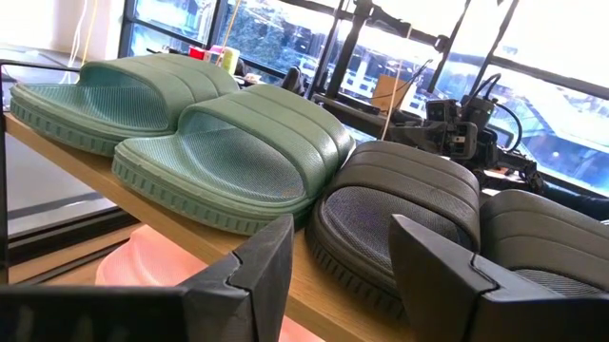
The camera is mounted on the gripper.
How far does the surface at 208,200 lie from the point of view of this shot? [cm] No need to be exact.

16

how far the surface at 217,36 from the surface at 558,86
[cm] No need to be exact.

361

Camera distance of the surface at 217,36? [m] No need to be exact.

3.77

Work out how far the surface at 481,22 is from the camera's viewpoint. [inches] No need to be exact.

107

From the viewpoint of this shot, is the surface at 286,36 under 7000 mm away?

yes

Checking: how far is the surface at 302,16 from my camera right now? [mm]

3503

